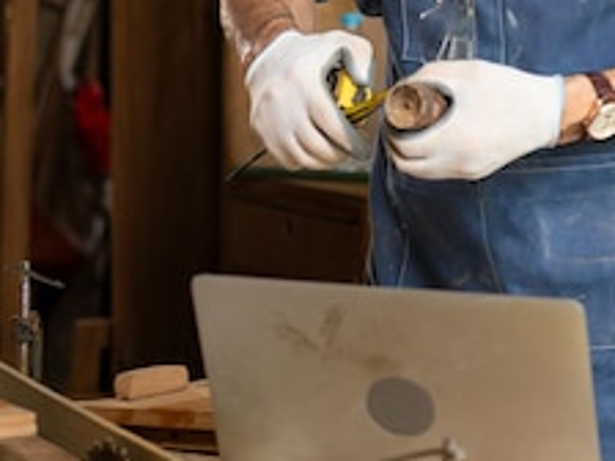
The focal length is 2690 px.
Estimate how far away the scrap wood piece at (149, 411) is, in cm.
276.6
